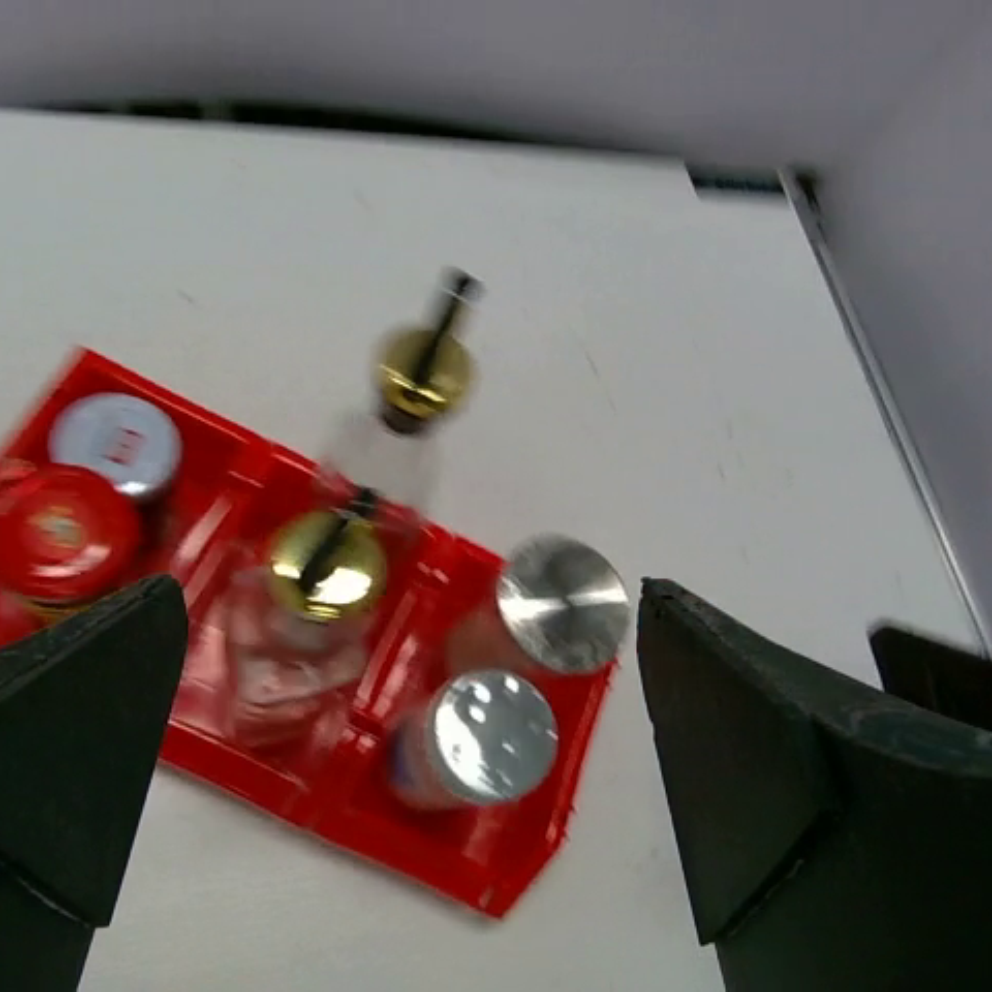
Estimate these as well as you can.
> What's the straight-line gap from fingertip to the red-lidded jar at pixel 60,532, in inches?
I estimate 10.6 in.
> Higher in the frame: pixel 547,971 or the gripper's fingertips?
In the frame, the gripper's fingertips appear higher than pixel 547,971.
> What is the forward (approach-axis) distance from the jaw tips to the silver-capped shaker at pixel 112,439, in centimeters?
That'd be 21.5 cm.
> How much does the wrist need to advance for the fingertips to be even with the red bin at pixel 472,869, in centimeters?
Roughly 4.6 cm.
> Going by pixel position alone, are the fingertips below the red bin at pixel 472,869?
No.
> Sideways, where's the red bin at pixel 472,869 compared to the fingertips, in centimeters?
That's 2.5 cm right.
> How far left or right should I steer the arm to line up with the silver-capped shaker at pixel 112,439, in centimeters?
I'd say 16.8 cm left.
